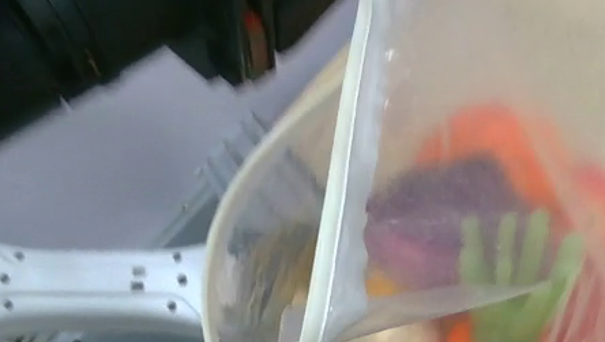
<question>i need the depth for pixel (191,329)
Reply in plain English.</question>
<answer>Depth: 38 centimetres.</answer>
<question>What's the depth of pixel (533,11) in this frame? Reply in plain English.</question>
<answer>It's 53 centimetres away.</answer>
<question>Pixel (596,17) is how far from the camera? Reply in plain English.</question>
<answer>About 49 centimetres.</answer>
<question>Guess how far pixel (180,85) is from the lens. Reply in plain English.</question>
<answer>Looks like 63 centimetres.</answer>
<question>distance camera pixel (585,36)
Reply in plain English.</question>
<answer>48 centimetres, roughly.</answer>
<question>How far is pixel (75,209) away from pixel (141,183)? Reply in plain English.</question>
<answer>I get 8 centimetres.</answer>
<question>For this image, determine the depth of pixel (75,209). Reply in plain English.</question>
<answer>It's roughly 66 centimetres from the lens.</answer>
